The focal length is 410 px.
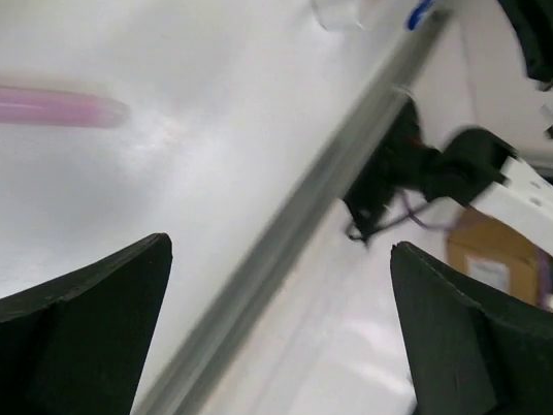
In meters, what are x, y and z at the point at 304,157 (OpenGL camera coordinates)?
(0.030, 0.053, -0.429)

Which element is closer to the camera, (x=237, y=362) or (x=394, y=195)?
(x=237, y=362)

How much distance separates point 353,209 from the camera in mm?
502

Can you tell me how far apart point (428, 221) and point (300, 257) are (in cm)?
35.3

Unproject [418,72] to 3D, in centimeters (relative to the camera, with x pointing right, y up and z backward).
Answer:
(20.3, 19.3, -56.6)

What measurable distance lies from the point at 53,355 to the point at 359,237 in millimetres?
475

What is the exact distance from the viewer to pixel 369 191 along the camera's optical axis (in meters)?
0.52

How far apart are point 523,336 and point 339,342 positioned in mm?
524

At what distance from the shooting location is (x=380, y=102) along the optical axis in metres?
0.52

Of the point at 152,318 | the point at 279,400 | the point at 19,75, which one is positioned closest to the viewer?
the point at 152,318

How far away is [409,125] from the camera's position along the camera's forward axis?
0.56 m

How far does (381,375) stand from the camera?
688 mm

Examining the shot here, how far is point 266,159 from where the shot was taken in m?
0.39

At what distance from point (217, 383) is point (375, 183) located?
0.30 m

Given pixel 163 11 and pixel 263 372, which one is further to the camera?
pixel 263 372

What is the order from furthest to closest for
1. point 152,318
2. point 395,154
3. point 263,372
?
point 395,154 > point 263,372 > point 152,318

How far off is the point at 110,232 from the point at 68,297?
0.21 meters

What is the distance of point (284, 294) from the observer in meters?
0.44

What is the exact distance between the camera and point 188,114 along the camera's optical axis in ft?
1.03

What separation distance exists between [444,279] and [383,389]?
2.280 feet

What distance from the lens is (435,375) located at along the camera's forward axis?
99 millimetres

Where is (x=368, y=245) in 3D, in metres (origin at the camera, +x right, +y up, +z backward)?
(0.129, -0.052, -0.560)
